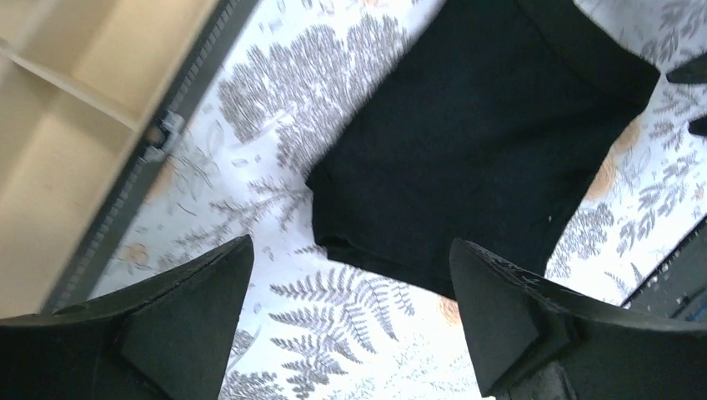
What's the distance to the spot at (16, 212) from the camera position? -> 19.9 cm
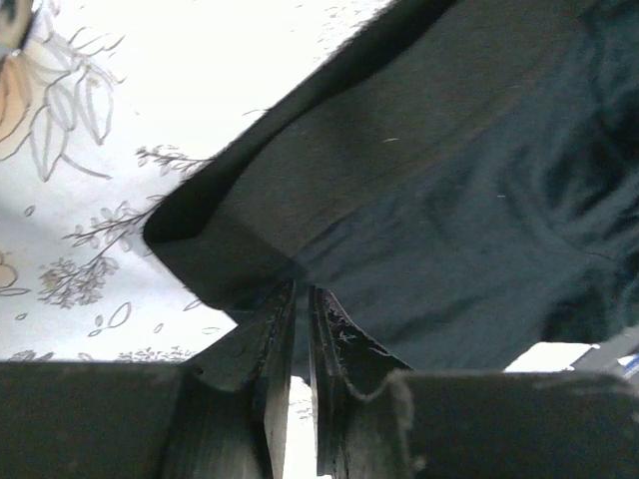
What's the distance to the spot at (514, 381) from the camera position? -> 3.4 cm
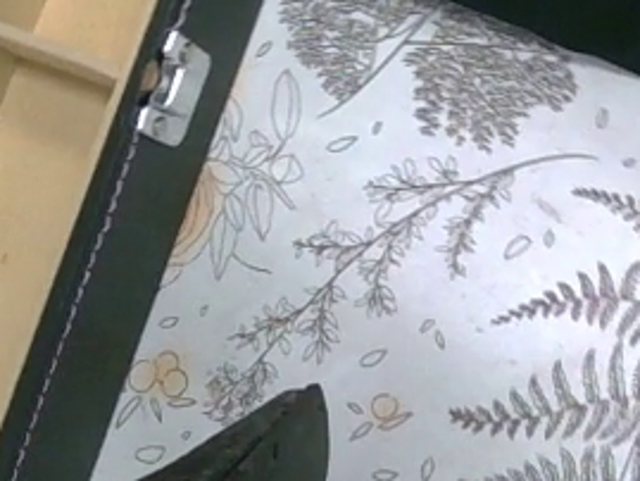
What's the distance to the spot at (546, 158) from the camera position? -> 28.6 cm
